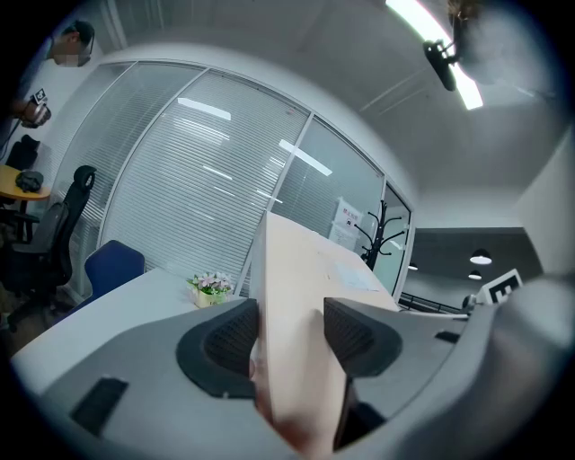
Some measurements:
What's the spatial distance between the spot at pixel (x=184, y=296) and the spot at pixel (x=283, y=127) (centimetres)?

Just about 130.5 centimetres.

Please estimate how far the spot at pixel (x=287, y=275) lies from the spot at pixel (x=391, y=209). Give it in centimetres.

Around 190.5 centimetres, point to point.

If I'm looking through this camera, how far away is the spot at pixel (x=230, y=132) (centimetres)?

Somewhere near 78.9 centimetres.

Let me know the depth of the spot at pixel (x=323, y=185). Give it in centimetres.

Its depth is about 104.7 centimetres.

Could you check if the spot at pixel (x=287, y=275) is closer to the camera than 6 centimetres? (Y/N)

N

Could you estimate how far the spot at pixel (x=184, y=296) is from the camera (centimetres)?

About 52.3 centimetres.

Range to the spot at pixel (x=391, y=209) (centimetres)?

I'd say 147.4 centimetres.

